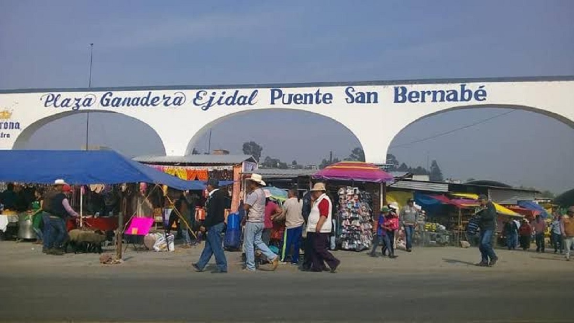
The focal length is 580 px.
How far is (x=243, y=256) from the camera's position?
12.5 meters

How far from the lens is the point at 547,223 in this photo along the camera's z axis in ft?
89.0

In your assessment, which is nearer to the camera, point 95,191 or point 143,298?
point 143,298

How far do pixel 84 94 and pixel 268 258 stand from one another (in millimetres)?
15658

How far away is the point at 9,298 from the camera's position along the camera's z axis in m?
7.87

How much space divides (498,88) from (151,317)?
17056 millimetres

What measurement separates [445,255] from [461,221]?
7.54 m

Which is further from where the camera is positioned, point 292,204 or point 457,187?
point 457,187

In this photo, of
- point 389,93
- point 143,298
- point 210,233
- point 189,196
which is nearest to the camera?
point 143,298

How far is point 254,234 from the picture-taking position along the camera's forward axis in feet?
37.2

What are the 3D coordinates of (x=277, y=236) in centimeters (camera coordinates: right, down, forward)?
(-21, 169, 1306)

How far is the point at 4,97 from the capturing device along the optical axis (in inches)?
971

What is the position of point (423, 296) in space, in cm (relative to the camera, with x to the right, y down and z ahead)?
(200, 198, 845)

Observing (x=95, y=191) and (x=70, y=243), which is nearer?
(x=70, y=243)

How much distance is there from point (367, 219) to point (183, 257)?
5652 mm

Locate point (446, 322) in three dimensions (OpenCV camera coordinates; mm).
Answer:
(1824, 1846, 6621)

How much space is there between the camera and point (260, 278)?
1036 centimetres

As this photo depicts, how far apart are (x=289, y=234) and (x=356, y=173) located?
535cm

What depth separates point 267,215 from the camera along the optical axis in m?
12.6

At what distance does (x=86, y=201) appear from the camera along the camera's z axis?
19797mm

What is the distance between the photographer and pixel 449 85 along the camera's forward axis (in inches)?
822

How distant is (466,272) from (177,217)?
835 cm

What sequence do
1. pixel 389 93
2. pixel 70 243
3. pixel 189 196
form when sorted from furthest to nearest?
pixel 389 93, pixel 189 196, pixel 70 243
